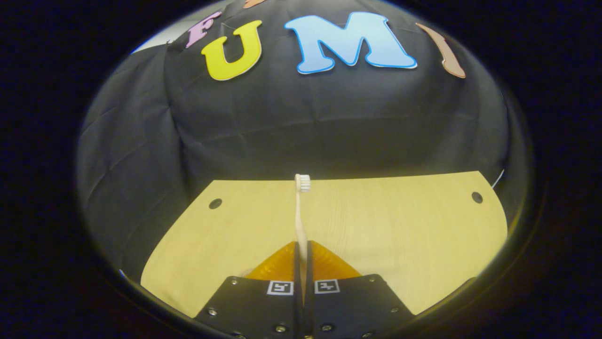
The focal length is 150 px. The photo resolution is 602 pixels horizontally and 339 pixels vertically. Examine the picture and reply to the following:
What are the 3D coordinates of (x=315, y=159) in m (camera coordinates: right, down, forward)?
(0.052, -0.058, 0.551)

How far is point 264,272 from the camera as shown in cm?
8.3

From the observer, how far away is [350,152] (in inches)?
19.45

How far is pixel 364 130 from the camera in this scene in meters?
0.431

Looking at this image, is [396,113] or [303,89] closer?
[396,113]

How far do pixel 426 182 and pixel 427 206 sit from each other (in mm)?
119

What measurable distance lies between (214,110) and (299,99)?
0.414m

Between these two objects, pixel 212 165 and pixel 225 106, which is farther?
pixel 212 165

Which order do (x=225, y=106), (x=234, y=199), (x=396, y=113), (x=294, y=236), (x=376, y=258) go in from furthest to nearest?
(x=225, y=106) > (x=234, y=199) > (x=396, y=113) > (x=294, y=236) > (x=376, y=258)

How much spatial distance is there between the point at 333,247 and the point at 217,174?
0.804 meters

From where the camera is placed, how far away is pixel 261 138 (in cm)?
56.8

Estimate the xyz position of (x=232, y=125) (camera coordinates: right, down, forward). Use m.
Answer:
(-0.296, -0.234, 0.569)

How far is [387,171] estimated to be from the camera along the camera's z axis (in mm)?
487

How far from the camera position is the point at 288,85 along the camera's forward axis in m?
0.416

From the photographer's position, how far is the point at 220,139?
638 mm

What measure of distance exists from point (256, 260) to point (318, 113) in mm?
491

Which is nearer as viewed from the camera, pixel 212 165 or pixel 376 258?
pixel 376 258

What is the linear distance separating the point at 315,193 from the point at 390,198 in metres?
0.219

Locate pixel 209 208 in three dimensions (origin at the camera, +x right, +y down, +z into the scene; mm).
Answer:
(-315, 138, 435)

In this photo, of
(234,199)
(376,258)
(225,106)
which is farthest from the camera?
(225,106)

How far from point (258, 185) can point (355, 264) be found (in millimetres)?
417

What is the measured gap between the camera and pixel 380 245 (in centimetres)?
25.1

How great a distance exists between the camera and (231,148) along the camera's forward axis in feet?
2.120
